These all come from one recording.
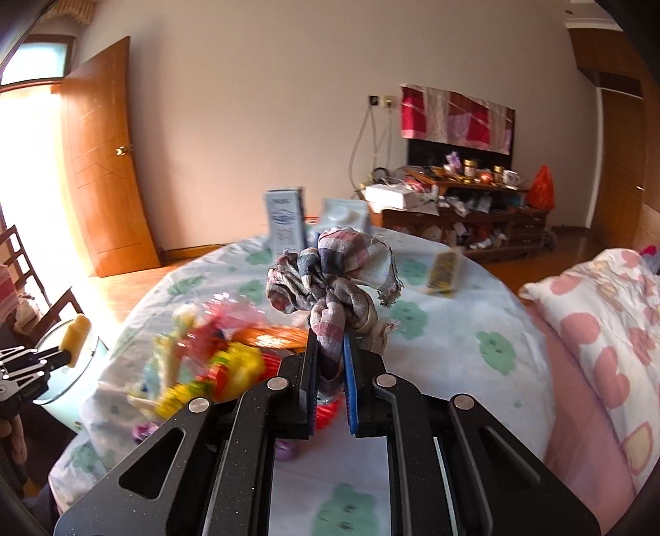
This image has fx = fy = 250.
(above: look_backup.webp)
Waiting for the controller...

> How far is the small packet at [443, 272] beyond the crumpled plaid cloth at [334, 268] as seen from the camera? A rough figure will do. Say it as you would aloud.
twenty-one centimetres
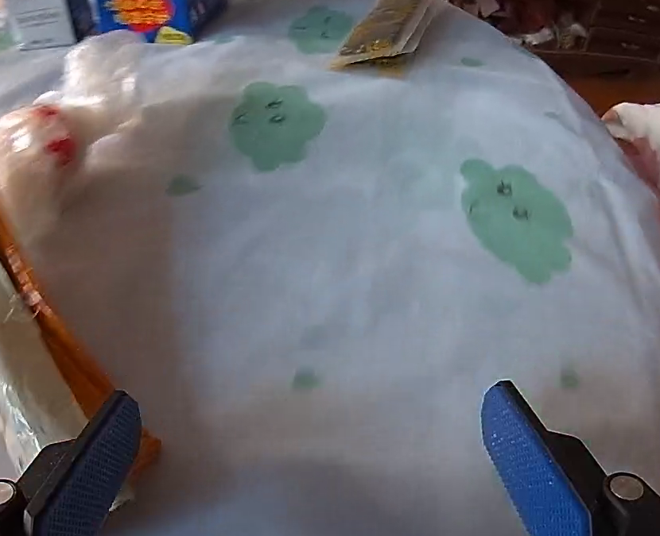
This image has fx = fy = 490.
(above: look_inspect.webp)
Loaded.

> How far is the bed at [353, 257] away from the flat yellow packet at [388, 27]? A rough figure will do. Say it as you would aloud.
seventeen centimetres
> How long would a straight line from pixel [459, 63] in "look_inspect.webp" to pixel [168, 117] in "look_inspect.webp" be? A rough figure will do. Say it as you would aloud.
seventeen centimetres
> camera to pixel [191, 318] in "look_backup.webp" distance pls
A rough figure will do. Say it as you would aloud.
twenty-four centimetres
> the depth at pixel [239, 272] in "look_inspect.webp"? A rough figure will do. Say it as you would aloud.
seventeen centimetres
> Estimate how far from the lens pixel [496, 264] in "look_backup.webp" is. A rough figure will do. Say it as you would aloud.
one hundred fifty-four centimetres
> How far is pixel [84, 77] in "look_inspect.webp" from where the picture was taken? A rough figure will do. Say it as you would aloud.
nineteen centimetres
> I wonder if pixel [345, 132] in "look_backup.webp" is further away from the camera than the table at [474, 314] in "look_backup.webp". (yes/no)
yes
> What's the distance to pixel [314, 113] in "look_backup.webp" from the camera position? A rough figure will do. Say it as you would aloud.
one hundred forty-three centimetres
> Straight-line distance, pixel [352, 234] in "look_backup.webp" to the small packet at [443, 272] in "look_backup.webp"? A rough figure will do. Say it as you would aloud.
twenty-six centimetres
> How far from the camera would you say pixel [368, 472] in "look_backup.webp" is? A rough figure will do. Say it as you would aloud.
fifteen centimetres
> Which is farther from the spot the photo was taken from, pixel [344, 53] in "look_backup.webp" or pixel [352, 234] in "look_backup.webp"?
pixel [344, 53] in "look_backup.webp"
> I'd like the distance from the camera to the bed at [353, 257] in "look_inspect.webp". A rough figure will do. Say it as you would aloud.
eighteen centimetres
